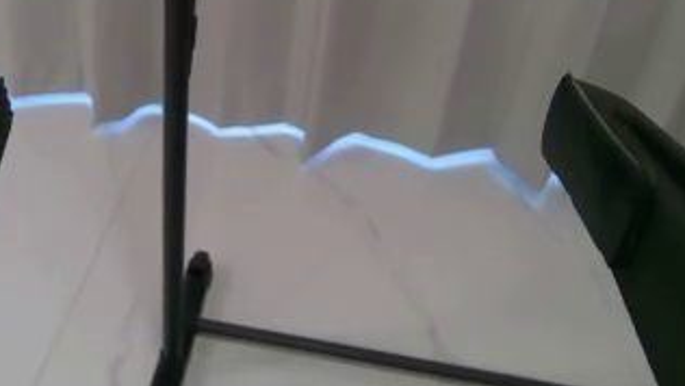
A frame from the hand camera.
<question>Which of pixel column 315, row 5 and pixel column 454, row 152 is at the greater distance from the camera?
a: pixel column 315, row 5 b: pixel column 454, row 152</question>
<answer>b: pixel column 454, row 152</answer>
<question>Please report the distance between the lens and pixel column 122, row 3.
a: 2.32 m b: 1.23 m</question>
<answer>b: 1.23 m</answer>
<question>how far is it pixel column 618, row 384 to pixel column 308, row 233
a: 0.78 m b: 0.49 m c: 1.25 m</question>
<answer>b: 0.49 m</answer>
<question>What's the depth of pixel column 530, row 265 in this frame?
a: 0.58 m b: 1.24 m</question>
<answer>b: 1.24 m</answer>
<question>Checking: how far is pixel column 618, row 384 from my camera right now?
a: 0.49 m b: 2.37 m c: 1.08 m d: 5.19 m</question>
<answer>c: 1.08 m</answer>
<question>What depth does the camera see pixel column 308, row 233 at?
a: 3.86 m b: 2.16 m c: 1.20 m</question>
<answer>c: 1.20 m</answer>
